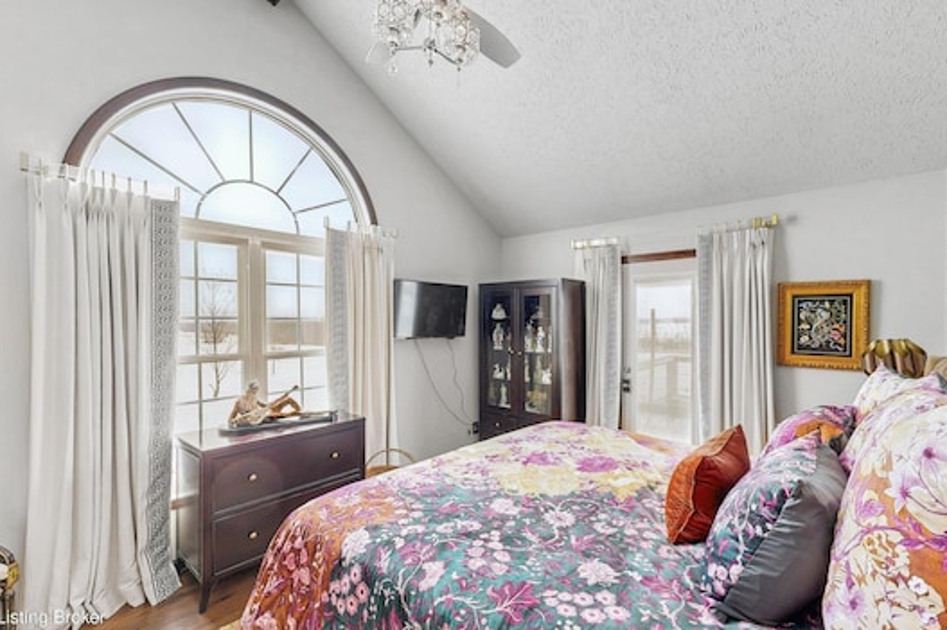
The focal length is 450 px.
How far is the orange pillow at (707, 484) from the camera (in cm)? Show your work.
Edge pixels: (741, 426), (669, 542)
Actual size ≈ 42.0 cm
Apparent size = √((741 − 669)² + (542 − 426)²) = 137 px
Depth = focal length × actual size ÷ apparent size = 450 × 42.0 ÷ 137 = 138.0 cm
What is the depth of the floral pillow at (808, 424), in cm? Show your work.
Edge pixels: (773, 428), (854, 428)
Actual size ≈ 26.8 cm
Apparent size = 854 − 773 = 81 px
Depth = focal length × actual size ÷ apparent size = 450 × 26.8 ÷ 81 = 148.9 cm
